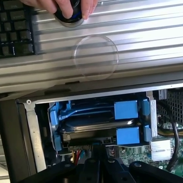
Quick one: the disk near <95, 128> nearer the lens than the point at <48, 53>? yes
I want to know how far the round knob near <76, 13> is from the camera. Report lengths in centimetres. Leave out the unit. 28.0
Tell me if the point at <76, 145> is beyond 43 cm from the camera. no
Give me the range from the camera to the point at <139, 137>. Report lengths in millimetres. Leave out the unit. 178
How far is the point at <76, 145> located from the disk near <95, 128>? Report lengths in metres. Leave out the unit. 0.031
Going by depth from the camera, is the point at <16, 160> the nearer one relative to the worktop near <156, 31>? yes
